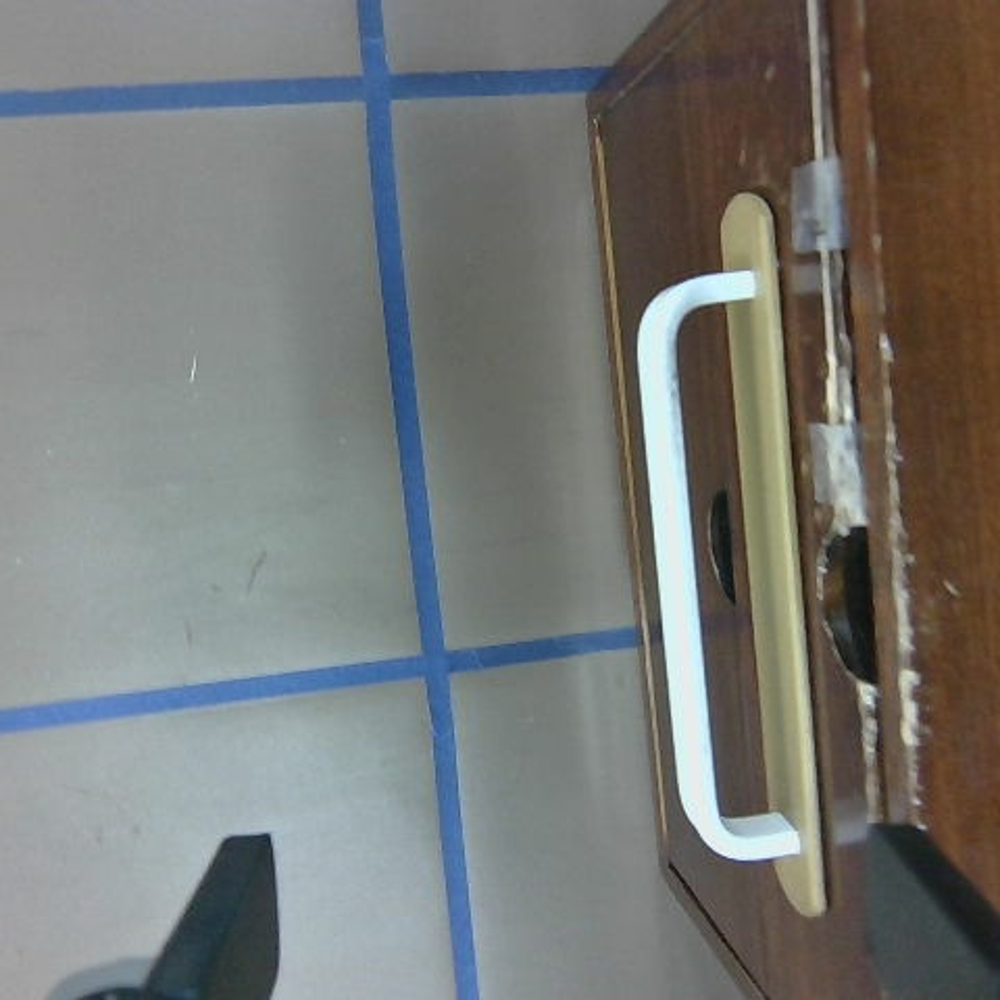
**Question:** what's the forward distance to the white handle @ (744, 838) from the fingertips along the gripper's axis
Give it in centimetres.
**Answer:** 11 centimetres.

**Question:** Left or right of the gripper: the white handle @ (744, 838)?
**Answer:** Right.

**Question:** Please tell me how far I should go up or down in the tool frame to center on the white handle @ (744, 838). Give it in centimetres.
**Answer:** 5 centimetres down.

